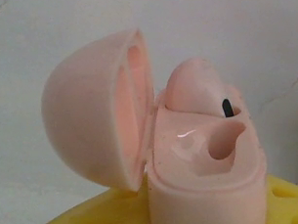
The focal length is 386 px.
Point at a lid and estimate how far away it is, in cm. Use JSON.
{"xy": [90, 110], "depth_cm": 6.1}
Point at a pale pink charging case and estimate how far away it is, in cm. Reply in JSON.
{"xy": [207, 193], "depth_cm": 5.6}
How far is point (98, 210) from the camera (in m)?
0.071
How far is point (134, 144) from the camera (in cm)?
7.0
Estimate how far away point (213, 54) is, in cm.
27.9
